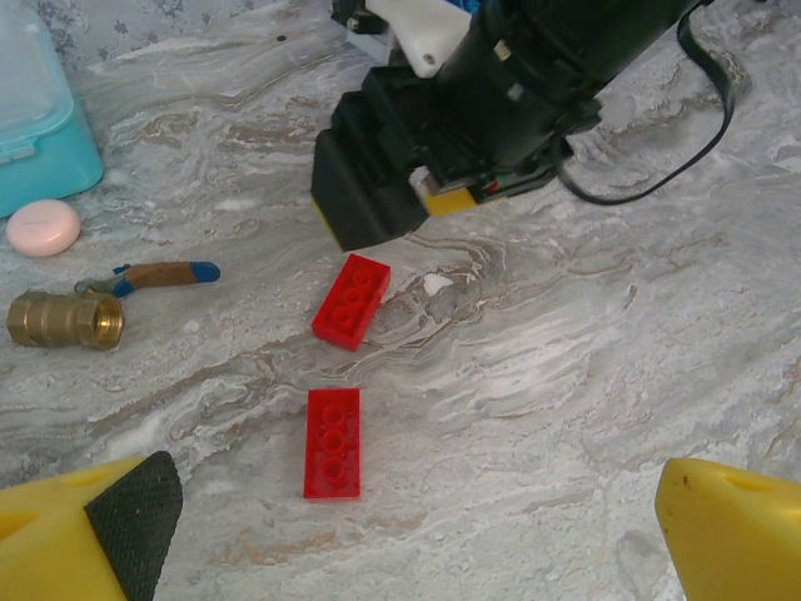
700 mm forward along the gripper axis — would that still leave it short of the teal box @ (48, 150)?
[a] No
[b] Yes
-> [a] No
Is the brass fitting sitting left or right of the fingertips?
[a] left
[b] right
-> [a] left
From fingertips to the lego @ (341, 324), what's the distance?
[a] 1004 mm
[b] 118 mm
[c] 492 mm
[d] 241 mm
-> [d] 241 mm
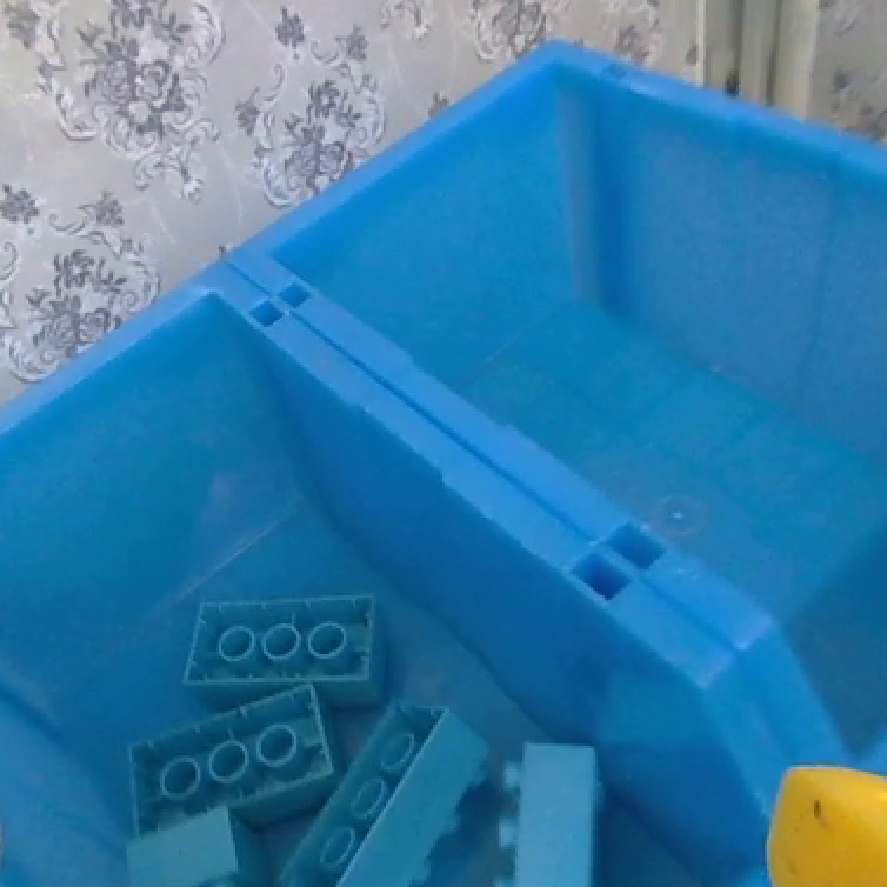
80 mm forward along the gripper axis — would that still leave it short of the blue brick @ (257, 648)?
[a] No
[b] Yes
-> [b] Yes
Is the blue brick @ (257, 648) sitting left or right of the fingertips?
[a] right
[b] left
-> [b] left
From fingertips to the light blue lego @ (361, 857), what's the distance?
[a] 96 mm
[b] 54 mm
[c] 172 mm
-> [c] 172 mm
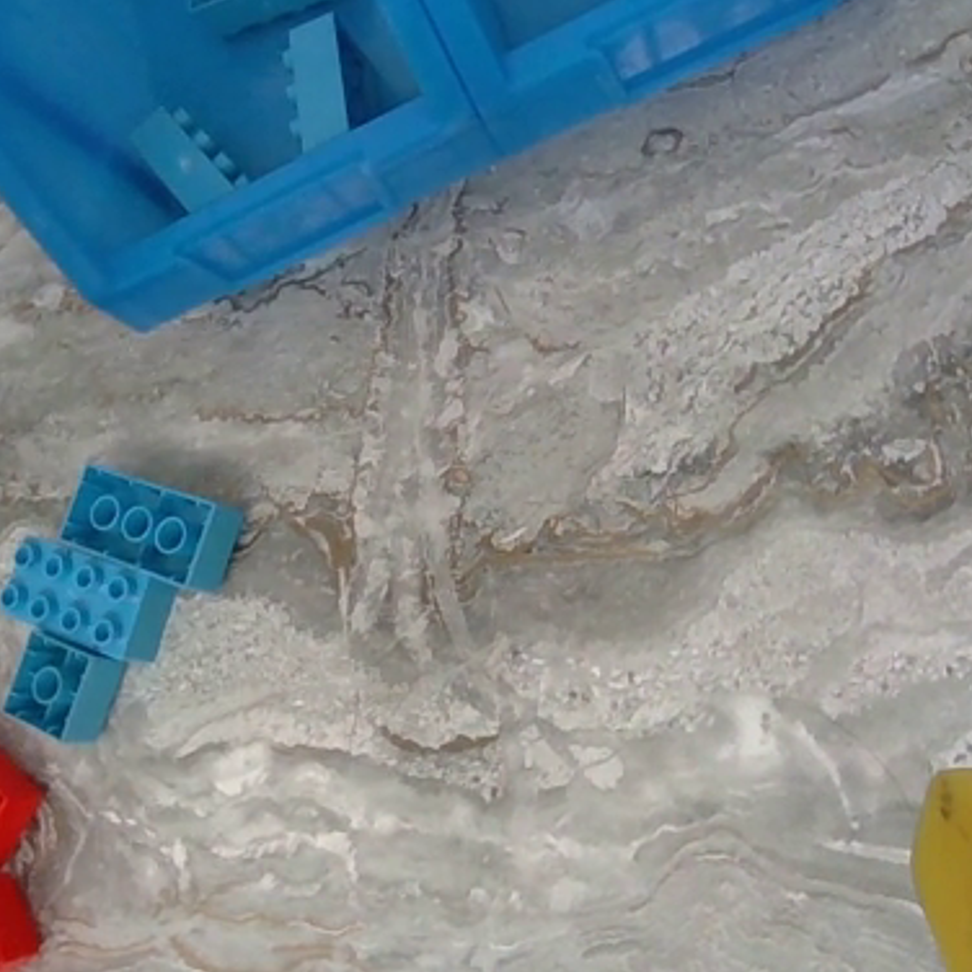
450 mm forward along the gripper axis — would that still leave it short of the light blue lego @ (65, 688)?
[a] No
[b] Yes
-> [a] No
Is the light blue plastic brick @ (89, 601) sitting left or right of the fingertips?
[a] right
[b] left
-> [b] left
